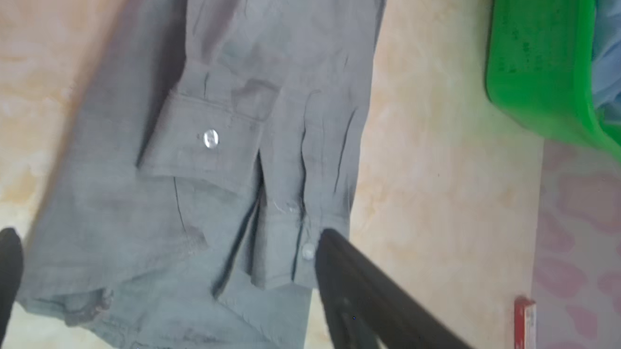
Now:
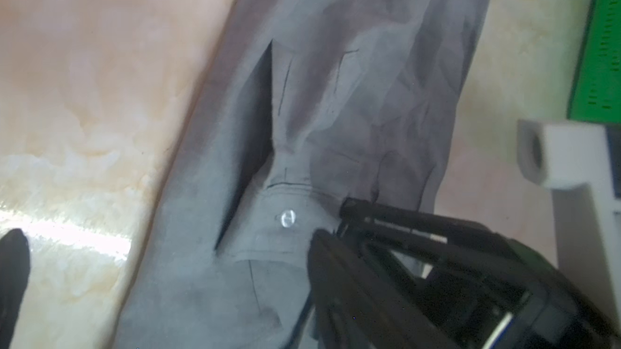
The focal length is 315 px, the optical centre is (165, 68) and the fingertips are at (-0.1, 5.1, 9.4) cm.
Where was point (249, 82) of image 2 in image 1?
[167, 5]
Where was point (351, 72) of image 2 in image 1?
out of view
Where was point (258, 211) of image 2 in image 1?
[176, 119]
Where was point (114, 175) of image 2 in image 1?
[32, 83]
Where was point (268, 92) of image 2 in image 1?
[184, 12]
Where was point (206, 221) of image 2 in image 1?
[125, 128]
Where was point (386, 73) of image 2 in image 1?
[299, 10]
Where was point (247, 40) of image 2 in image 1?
out of view
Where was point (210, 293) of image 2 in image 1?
[131, 204]
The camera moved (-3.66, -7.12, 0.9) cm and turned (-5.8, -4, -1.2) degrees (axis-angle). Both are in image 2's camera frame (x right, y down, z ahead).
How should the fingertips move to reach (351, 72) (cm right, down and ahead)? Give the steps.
In image 1: out of view, so can't triangulate
Estimated depth ≈ 20.8 cm
Right of the camera = (x − centre x) × depth / focal length = (351 − 165) × 20.8 / 315 = 12.3 cm
Down from the camera = (y − centre y) × depth / focal length = (72 − 68) × 20.8 / 315 = 0.3 cm
From the fingertips = (right, down, depth) − fingertips = (12.3, 0.3, 20.8) − (-0.1, 5.1, 9.4) = (12.4, -4.8, 11.4) cm
Between the fingers? no
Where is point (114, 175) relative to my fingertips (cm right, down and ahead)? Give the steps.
In image 1: (32, 83)
Lens distortion: small
Corrected for the turn = (32, 83) rotated by (5.8, 4, 1.2) degrees = (57, 49)
Shift in y = 49 − 175 = -126 px
Pixels from centre = 49 − 68 = -19 px
Depth = (focal length × move down − pixels from centre × move ahead) / shift = (315 × (-7.12) − (-19) × 0.9) / (-126) = (-2242.8 − (-17.1)) / (-126) = -2225.7 / (-126) = 17.7 cm
Right of the camera ≈ -2.8 cm
Down from the camera ≈ 5.6 cm
From the fingertips = (right, down, depth) − fingertips = (-2.8, 5.6, 17.7) − (-0.1, 5.1, 9.4) = (-2.7, 0.5, 8.3) cm
Between the fingers? no
